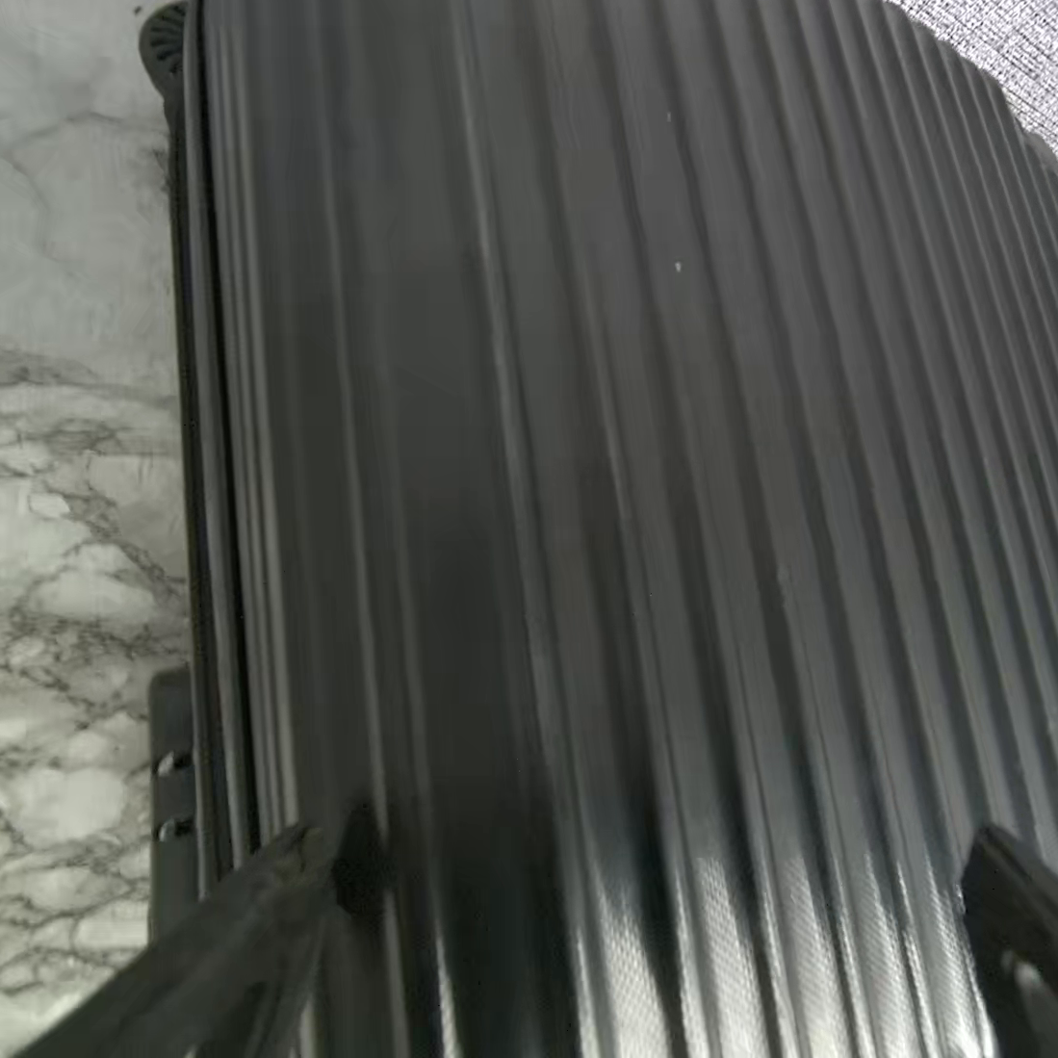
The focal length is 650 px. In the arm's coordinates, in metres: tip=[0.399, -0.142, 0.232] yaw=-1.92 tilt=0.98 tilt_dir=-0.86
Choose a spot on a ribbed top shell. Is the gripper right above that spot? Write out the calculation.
Ribbed top shell: pixel (687, 405)
Going straight down, the gripper lands at: (607, 846)
Offset right in the image ~ 0.017 m
Offset up in the image ~ 0.073 m
Image right, in the arm's axes = (cos(yaw), sin(yaw)) = (cos(-1.92), sin(-1.92)) = (-0.342, -0.940)
Image up, in the arm's axes = (-sin(yaw), cos(yaw)) = (0.940, -0.342)
Move = offset right * image right + offset up * image up = 0.017 * (-0.342, -0.940) + 0.073 * (0.940, -0.342) = (0.063, -0.041) m
New position = tip + move = (0.399, -0.142) + (0.063, -0.041) = (0.462, -0.183) m
Distance to move = sqrt(0.063**2 + (-0.041)**2) = 0.075 m
Lined up (within 0.02 m)? 0.075 >= 0.02, so no
